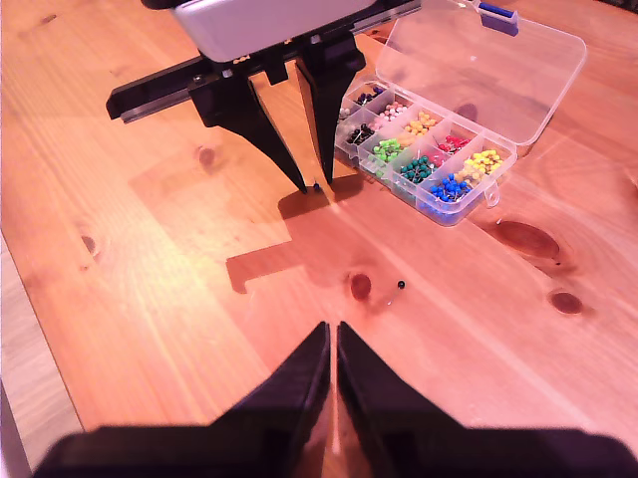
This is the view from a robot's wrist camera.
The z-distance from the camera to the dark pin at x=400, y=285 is 23.9 cm.
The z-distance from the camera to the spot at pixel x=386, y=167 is 27.0 cm.
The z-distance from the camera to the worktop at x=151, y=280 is 26.7 cm.
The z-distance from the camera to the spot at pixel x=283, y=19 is 14.6 cm.
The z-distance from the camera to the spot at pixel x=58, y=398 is 23.1 cm.
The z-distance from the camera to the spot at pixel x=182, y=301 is 25.5 cm.
